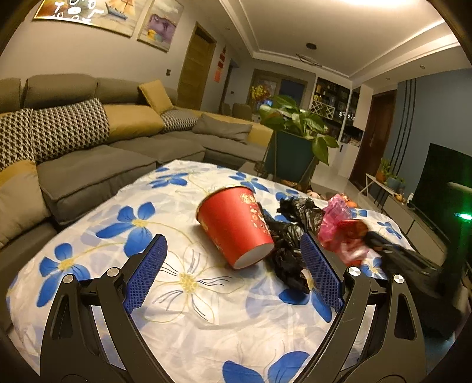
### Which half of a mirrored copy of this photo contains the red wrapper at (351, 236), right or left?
left

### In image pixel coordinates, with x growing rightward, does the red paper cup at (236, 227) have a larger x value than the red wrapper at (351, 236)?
no

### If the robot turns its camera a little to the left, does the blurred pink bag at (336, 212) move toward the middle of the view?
no

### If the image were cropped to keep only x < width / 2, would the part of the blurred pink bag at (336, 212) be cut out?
yes

